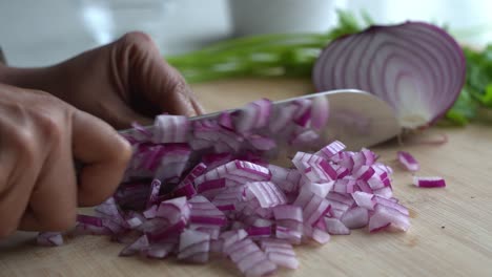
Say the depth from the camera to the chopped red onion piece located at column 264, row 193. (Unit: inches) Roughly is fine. It's 18 inches away.
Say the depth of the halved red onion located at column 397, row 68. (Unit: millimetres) Close to 584 millimetres.
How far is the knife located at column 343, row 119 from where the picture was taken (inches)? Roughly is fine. Looks like 20 inches.
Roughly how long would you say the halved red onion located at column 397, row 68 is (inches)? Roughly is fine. Roughly 3 inches.
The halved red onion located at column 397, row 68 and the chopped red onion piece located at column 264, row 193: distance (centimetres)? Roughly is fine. Just about 17 centimetres.
